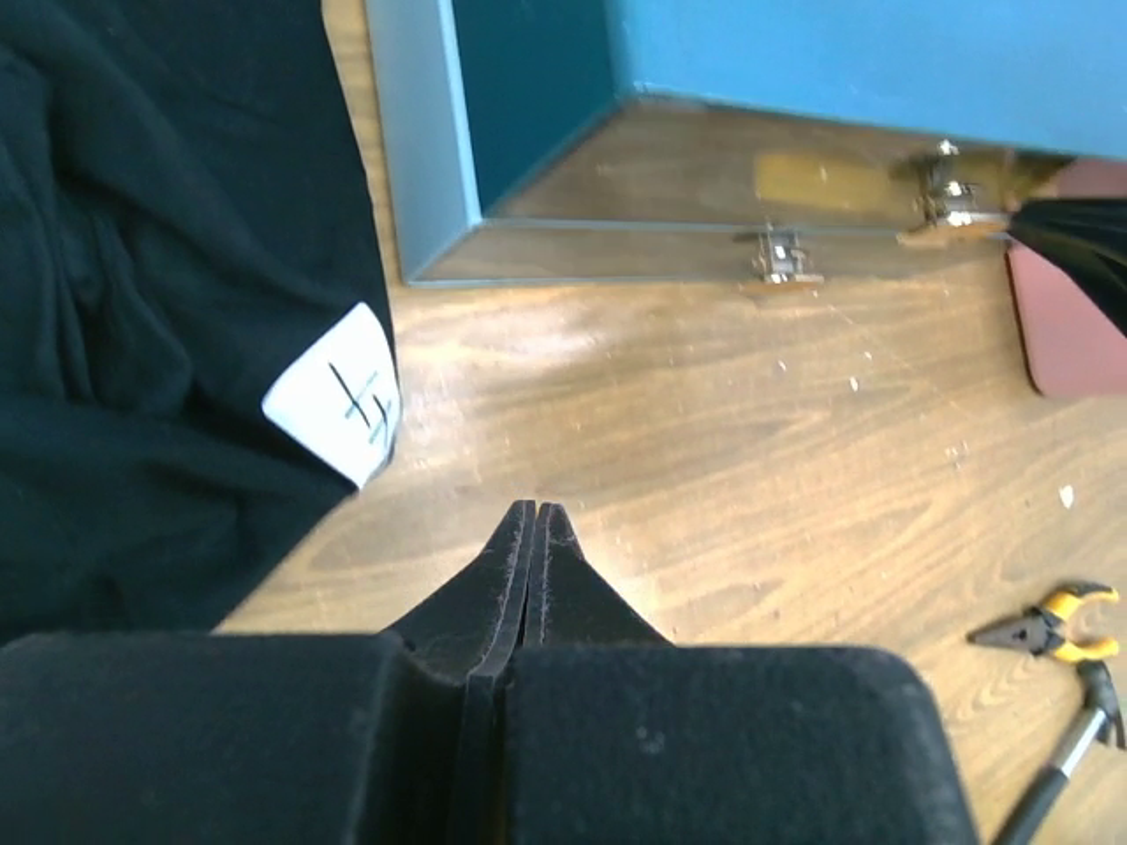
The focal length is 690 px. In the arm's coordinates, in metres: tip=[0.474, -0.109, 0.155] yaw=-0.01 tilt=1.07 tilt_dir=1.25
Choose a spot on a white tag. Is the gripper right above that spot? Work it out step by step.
White tag: at (335, 400)
Where the gripper would land: (385, 515)
Offset right in the image ≈ -0.030 m
Offset up in the image ≈ 0.034 m
Image right, in the arm's axes = (cos(yaw), sin(yaw)) = (cos(-0.01), sin(-0.01)) = (1.000, -0.010)
Image up, in the arm's axes = (-sin(yaw), cos(yaw)) = (0.010, 1.000)
Move = offset right · image right + offset up · image up = -0.030 · (1.000, -0.010) + 0.034 · (0.010, 1.000) = (-0.030, 0.034) m
Target = tip + move = (0.474, -0.109) + (-0.030, 0.034) = (0.444, -0.075) m
Distance to move = √((-0.030)² + 0.034²) = 0.045 m
Lined up (within 0.02 m)? 0.045 ≥ 0.02, so no
